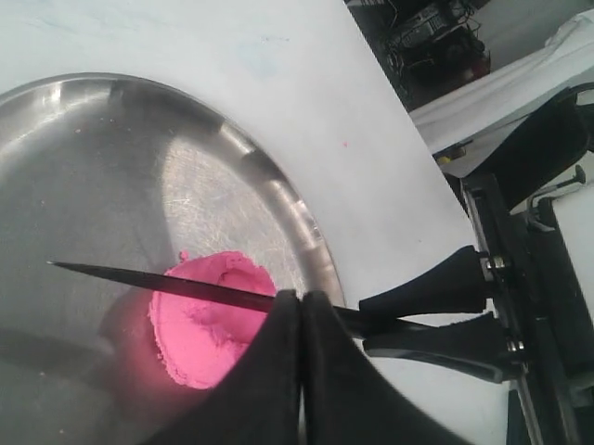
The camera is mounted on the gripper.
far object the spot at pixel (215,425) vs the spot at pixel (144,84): The spot at pixel (144,84).
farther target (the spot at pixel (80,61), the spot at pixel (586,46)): The spot at pixel (586,46).
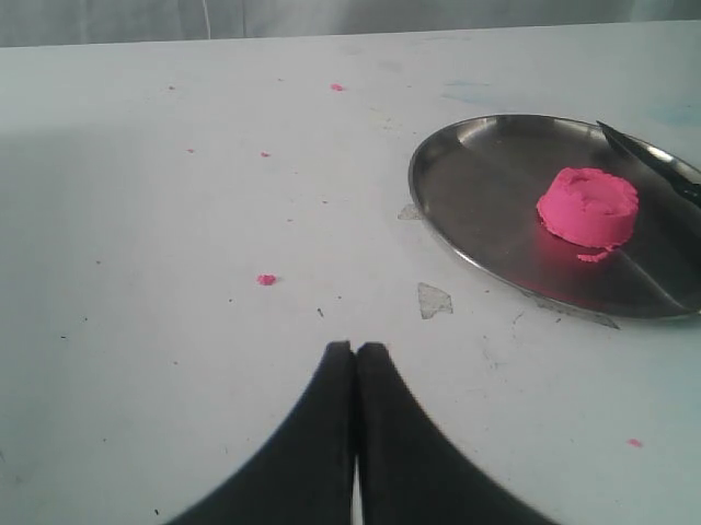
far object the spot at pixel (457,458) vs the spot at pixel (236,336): The spot at pixel (236,336).
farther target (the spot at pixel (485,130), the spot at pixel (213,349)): The spot at pixel (485,130).
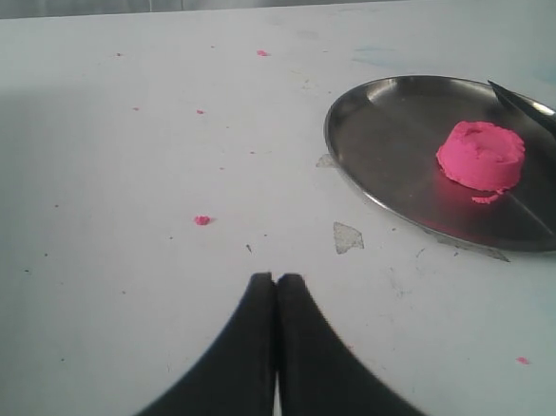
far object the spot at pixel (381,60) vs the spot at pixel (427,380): The spot at pixel (381,60).
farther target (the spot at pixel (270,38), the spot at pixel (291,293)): The spot at pixel (270,38).
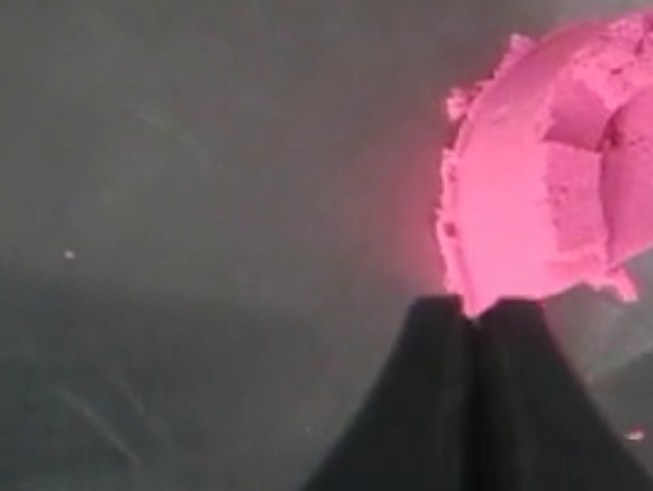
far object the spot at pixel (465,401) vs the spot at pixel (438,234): The spot at pixel (438,234).
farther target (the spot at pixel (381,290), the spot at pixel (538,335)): The spot at pixel (381,290).
